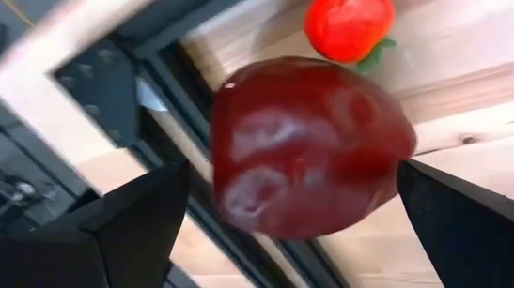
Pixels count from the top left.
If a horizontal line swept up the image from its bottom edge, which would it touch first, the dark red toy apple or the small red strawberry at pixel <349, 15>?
the dark red toy apple
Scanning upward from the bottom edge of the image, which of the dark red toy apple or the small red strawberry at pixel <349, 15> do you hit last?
the small red strawberry
